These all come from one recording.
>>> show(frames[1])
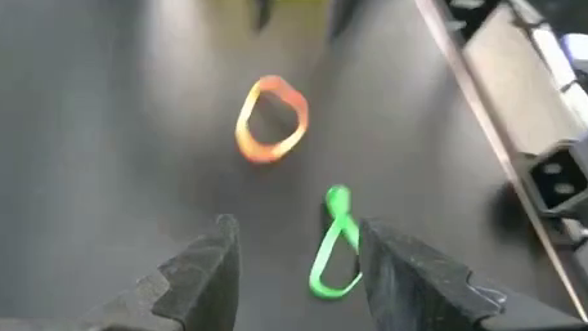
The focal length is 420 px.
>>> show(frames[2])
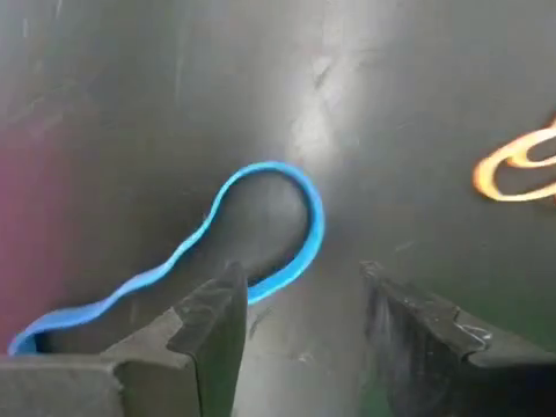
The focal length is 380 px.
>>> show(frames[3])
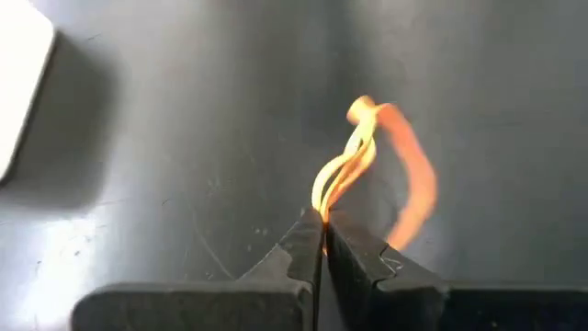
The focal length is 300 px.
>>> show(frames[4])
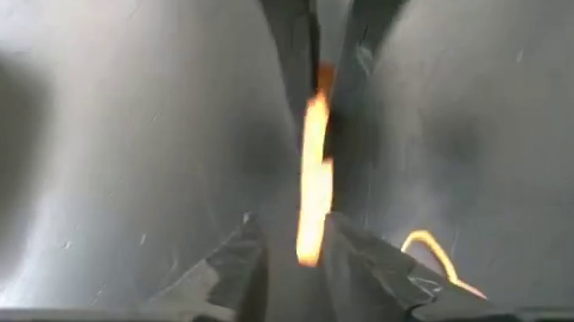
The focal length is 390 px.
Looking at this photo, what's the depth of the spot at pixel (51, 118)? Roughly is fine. 247 mm
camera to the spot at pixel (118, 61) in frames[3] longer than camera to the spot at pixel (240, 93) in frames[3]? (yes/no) yes
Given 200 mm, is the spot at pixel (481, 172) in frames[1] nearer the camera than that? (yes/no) no
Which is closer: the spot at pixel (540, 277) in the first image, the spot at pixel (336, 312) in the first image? the spot at pixel (336, 312) in the first image
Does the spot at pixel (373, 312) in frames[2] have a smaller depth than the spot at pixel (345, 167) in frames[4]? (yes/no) yes
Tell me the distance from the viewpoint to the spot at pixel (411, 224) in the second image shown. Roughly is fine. 188 mm
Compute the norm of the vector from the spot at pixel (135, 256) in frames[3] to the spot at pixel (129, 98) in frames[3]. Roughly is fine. 133 mm
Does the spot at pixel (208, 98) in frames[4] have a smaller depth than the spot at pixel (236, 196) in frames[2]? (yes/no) no
